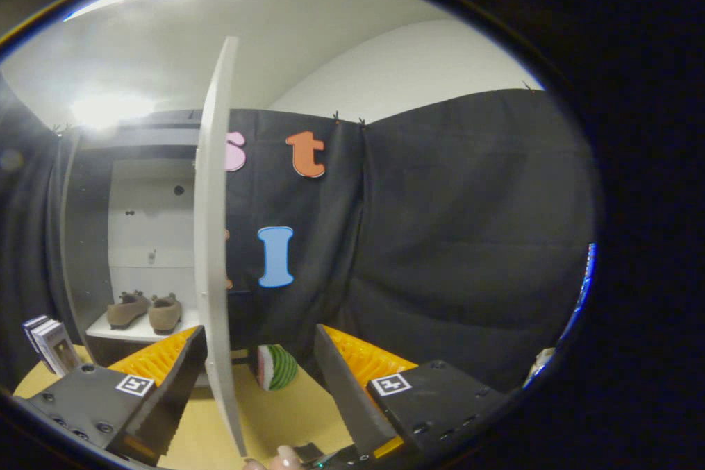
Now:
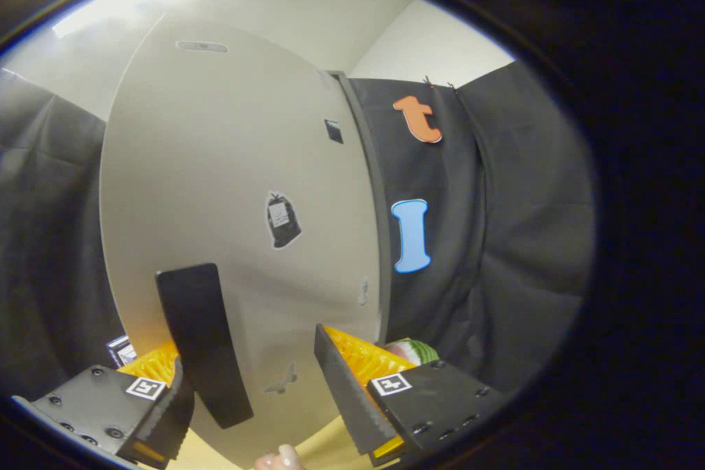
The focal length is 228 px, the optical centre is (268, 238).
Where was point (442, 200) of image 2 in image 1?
[310, 229]
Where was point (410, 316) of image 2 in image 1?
[276, 325]
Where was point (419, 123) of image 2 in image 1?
[306, 158]
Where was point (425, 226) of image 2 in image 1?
[289, 250]
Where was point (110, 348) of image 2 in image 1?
[26, 329]
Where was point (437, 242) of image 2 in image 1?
[300, 264]
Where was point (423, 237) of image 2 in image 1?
[286, 259]
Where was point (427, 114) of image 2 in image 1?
[317, 150]
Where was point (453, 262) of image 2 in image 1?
[315, 283]
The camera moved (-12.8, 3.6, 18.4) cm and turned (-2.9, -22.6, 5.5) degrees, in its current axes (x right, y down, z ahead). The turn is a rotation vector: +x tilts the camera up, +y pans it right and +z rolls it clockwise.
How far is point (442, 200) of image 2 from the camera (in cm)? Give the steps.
In image 1: (310, 229)
Lens distortion: too large to triangulate
Depth ≈ 71.7 cm
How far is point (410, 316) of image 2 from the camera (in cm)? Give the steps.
In image 1: (276, 325)
Lens distortion: too large to triangulate
Depth ≈ 80.5 cm
